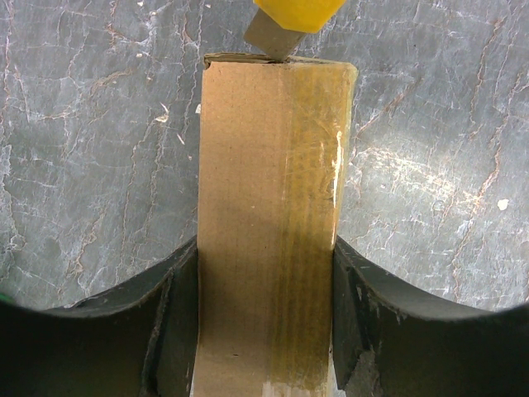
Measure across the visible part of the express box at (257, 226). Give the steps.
Actual span ~ 5.1 cm
Opposite edges: (197, 223), (336, 231)
Span in pixels = sqrt((336 - 197)**2 + (231 - 223)**2) = 139 px
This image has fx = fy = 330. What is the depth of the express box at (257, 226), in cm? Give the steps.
Depth = focal length * actual span / span in pixels = 330 * 5.1 / 139 = 12.1 cm
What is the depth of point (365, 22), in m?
0.199
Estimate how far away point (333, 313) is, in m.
0.120
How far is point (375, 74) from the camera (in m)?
0.201
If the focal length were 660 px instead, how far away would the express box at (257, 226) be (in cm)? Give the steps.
Depth = focal length * actual span / span in pixels = 660 * 5.1 / 139 = 24.2 cm
